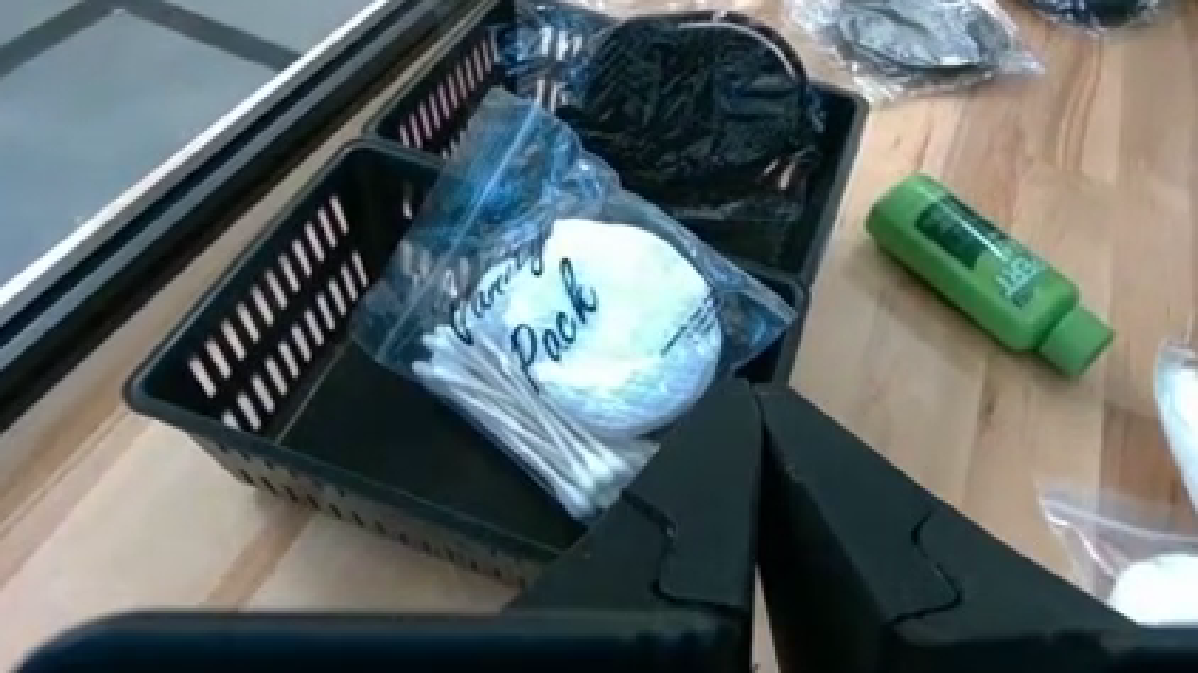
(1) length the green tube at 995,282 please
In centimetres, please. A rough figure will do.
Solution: 10 cm
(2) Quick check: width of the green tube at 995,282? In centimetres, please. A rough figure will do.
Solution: 3 cm
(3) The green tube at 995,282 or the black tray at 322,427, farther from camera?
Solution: the green tube
